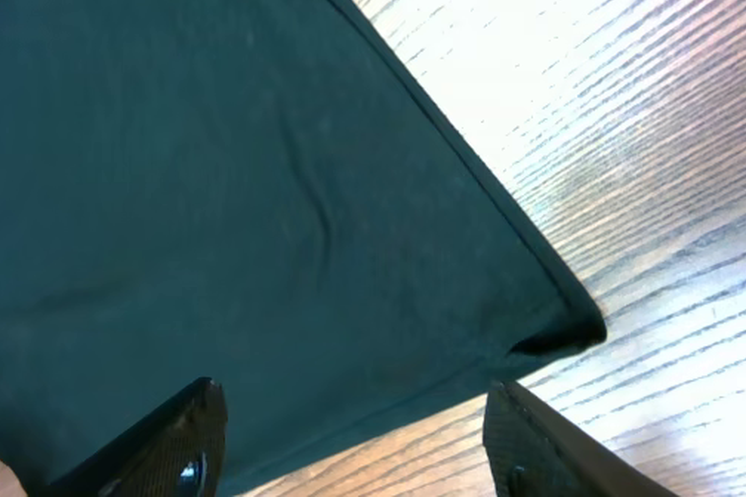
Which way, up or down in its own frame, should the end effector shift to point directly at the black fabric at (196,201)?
down
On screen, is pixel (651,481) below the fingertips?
yes
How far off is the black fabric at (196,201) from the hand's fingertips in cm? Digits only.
25.2
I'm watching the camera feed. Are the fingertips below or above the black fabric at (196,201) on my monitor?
below
